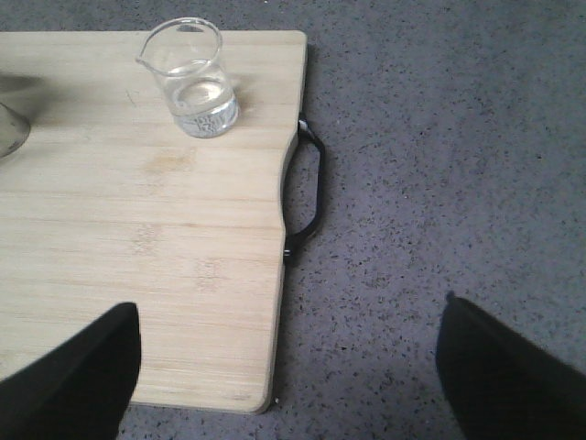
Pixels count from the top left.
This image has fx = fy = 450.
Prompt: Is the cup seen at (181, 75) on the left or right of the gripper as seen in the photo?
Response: Left.

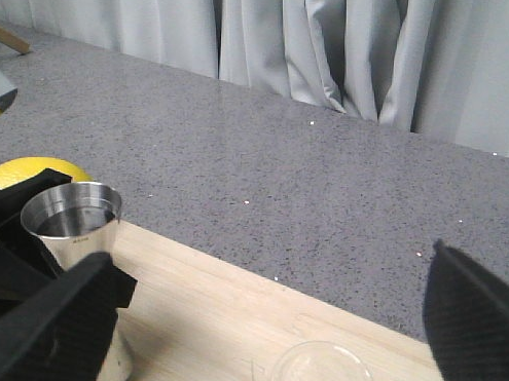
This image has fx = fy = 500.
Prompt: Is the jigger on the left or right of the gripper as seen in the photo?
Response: Left.

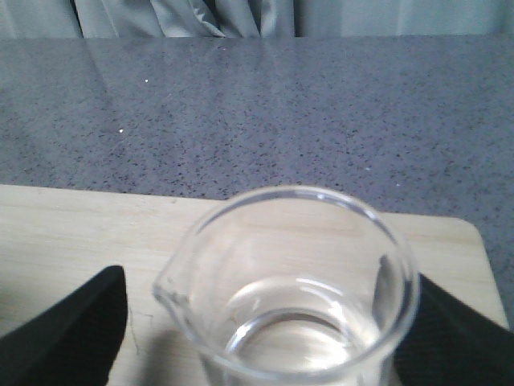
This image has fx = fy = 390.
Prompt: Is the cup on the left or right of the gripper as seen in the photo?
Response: Right.

